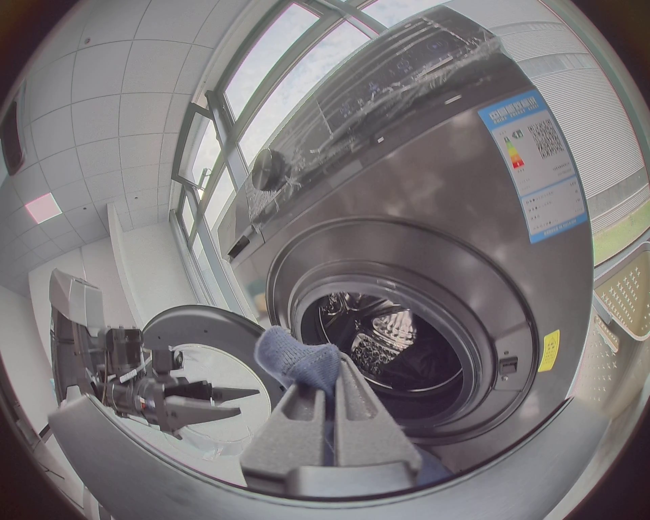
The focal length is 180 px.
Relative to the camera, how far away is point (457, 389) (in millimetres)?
204

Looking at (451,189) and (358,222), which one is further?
(358,222)

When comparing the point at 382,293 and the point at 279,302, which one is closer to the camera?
the point at 382,293

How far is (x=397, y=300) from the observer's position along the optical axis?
0.180 meters

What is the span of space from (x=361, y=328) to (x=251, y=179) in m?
0.568

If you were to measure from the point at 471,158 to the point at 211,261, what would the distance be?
3010 mm

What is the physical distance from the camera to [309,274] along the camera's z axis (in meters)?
0.260

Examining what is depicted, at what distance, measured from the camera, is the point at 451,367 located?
0.270m

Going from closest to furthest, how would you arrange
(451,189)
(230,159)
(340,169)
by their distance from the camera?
(451,189), (340,169), (230,159)

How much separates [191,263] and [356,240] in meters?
4.058

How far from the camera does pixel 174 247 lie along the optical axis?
3.065 meters

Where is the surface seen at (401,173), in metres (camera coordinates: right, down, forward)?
(0.066, -0.075, 0.135)

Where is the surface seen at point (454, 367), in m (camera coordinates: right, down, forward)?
(0.252, 0.212, 0.263)

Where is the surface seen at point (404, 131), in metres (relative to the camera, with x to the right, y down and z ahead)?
(0.066, -0.107, 0.119)

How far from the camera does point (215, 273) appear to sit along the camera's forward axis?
2.438 meters

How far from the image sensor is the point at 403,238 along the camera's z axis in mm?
161

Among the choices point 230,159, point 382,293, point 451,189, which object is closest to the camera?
point 451,189

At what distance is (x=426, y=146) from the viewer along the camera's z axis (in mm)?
115

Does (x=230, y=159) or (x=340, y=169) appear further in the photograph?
(x=230, y=159)

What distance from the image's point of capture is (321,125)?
157 millimetres

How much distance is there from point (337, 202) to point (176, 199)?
4.210 metres

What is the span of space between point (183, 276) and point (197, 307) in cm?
384.2

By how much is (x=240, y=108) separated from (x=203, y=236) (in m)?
1.949
